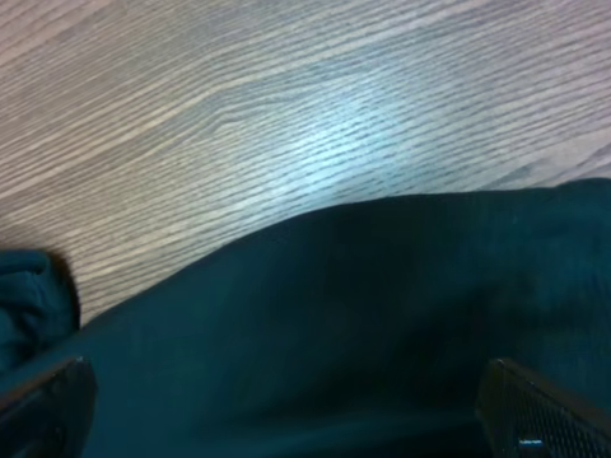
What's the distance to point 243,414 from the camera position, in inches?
Roughly 9.5in
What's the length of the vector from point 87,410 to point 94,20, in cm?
Roughly 25.4cm
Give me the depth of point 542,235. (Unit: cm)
Roughly 21.1cm
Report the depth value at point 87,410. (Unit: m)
Roughly 0.091m
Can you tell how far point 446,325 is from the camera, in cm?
Roughly 22.2cm
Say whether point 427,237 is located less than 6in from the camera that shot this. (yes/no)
No
